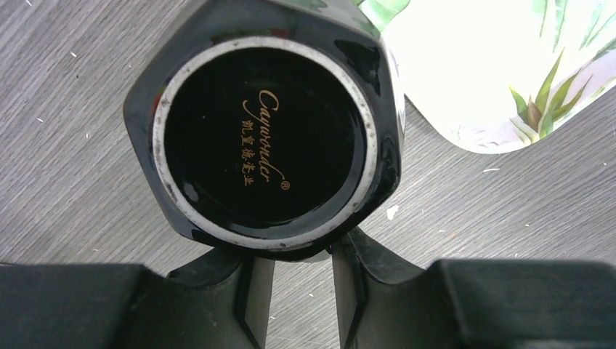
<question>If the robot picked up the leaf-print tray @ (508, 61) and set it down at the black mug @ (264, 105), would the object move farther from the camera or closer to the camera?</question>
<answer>Closer.</answer>
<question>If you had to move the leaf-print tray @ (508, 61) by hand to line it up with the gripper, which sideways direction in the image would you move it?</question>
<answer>Left.</answer>
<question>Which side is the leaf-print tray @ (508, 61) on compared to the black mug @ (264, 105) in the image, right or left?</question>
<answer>Right.</answer>
